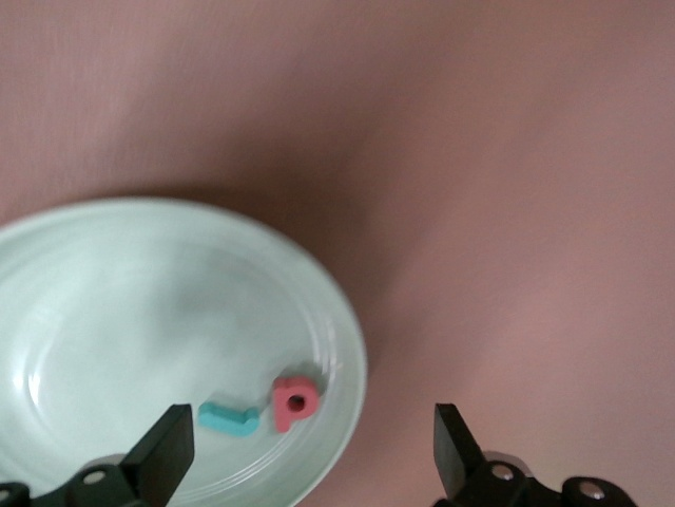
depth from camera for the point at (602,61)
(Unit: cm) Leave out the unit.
21.7
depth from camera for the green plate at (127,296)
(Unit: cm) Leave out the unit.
18.2
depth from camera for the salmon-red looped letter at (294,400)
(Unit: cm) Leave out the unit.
22.2
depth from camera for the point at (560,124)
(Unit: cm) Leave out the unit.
22.2
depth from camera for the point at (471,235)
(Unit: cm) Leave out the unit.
23.0
